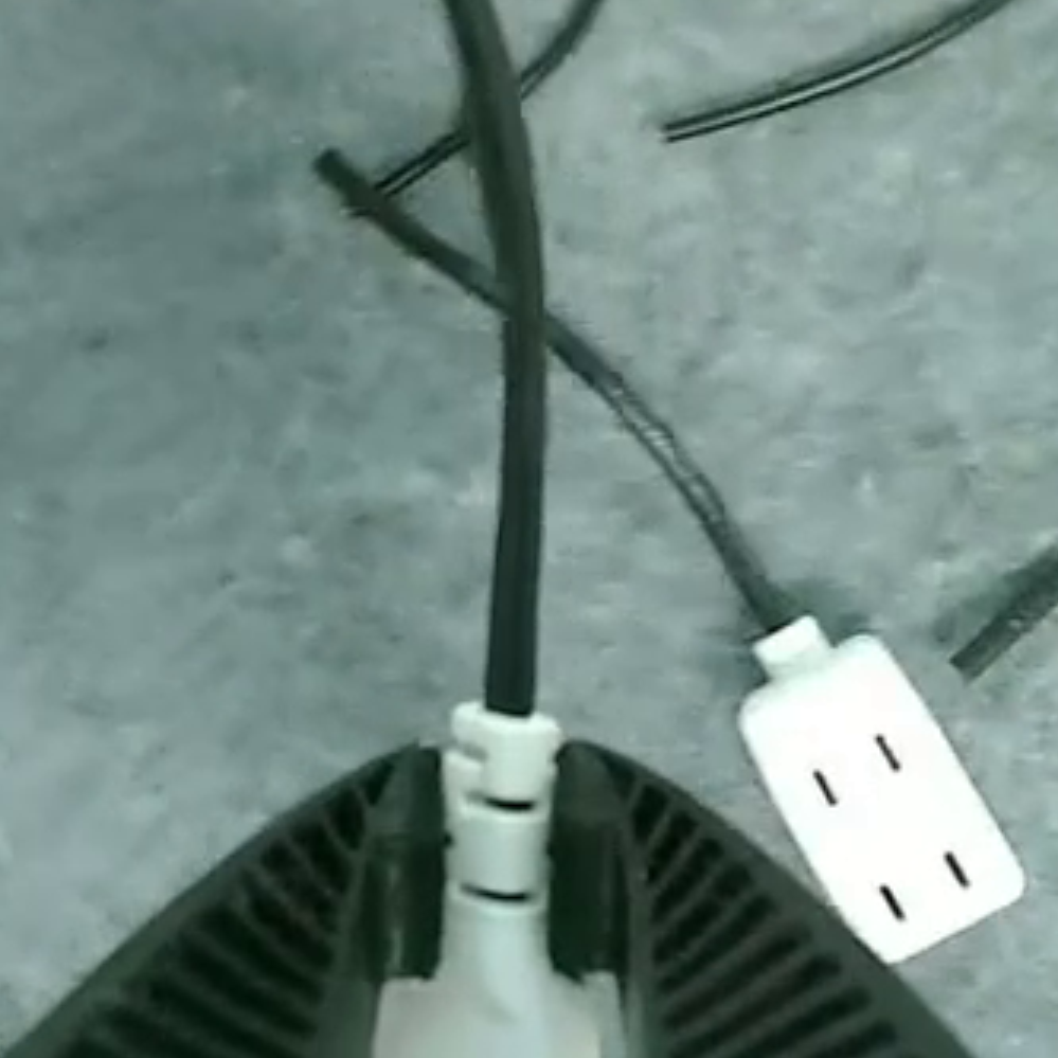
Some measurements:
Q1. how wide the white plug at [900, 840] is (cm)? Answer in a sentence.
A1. In reality, the white plug at [900, 840] is 2.9cm wide.

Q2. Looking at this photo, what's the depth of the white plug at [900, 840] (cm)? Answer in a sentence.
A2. Along the camera's viewing axis, the white plug at [900, 840] is 23.4cm out.

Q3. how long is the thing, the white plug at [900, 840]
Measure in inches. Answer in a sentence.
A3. The physical length of the white plug at [900, 840] comes to roughly 2.2in.

